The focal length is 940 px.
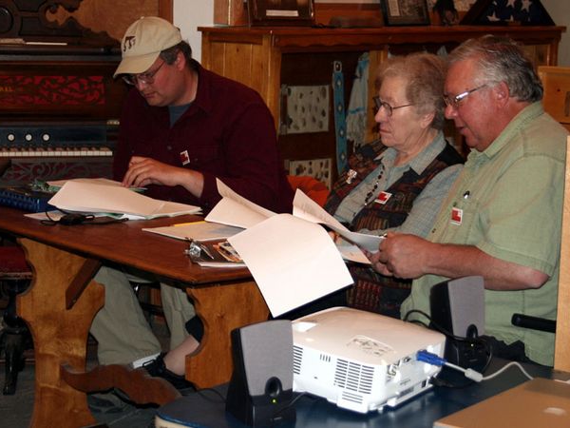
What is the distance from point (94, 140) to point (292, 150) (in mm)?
1064

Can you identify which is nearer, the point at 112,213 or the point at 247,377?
the point at 247,377

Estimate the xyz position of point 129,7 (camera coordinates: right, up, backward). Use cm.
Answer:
(-75, 99, -453)

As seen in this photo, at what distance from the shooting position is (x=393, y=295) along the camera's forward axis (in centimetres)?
277

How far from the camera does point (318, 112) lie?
487cm

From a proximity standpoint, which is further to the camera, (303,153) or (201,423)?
(303,153)

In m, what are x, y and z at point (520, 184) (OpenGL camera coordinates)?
(0.55, 0.07, -2.21)

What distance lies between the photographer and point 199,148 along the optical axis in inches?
129

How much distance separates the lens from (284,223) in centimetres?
217

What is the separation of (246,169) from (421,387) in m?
1.71

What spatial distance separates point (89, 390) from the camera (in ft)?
9.80

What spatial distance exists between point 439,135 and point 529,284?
0.88m

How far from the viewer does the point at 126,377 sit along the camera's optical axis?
2768 millimetres

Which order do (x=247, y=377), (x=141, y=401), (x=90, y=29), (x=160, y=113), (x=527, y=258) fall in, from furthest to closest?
(x=90, y=29)
(x=160, y=113)
(x=141, y=401)
(x=527, y=258)
(x=247, y=377)

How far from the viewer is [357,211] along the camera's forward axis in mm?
2950

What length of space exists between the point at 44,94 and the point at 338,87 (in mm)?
1540

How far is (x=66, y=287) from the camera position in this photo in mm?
3044

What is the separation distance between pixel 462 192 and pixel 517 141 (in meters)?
0.22

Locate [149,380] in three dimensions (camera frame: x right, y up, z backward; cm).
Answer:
(-38, -47, -267)

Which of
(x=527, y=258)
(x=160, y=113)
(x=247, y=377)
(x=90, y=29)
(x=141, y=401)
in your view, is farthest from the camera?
(x=90, y=29)

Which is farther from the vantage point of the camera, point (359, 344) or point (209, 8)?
point (209, 8)

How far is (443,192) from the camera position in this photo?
2.72 metres

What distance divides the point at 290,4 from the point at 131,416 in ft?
6.89
